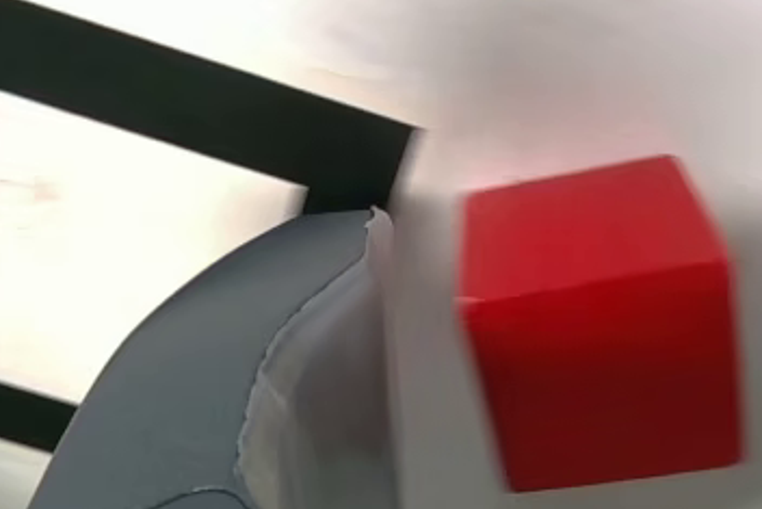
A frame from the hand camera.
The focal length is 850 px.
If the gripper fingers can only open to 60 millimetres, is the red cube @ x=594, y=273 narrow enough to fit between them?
yes
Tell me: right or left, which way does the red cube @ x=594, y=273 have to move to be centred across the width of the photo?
left
